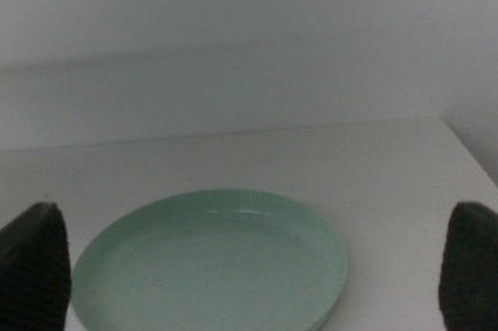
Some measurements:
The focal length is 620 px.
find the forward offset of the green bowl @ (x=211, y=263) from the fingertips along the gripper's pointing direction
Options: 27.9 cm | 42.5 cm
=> 27.9 cm
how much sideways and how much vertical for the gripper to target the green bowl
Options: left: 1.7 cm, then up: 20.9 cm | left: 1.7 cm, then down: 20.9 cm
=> left: 1.7 cm, then down: 20.9 cm
